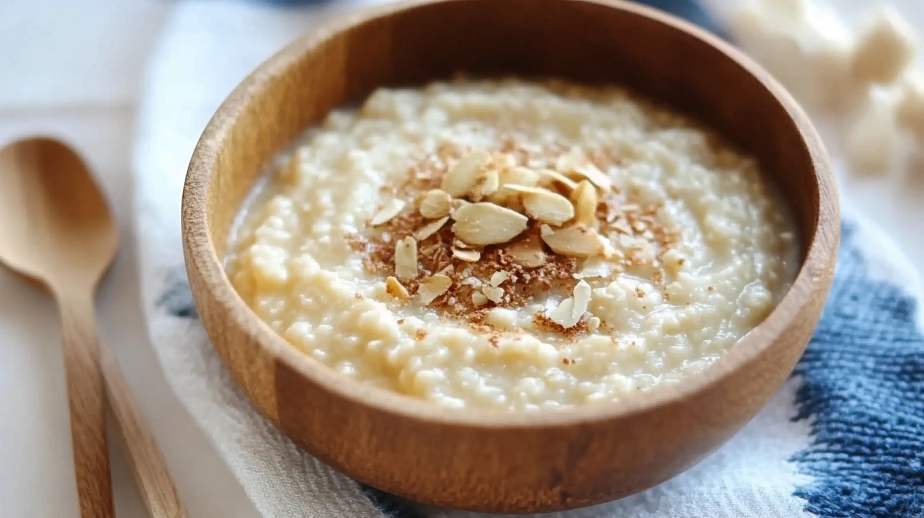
<question>From this photo, how wide is the sliced almond at (487, 224)? Use mm. Roughly is fine. Say it as you would aloud.</question>
<answer>nine millimetres</answer>
<question>Please, the length of the sliced almond at (487, 224)? Use mm. Roughly is fine. Say it as you would aloud.</question>
<answer>sixteen millimetres</answer>
<question>Tell me the distance between the camera and the sliced almond at (487, 224). Use mm. Roughly is fine. Say it as you would aloud.</question>
<answer>three hundred seven millimetres</answer>
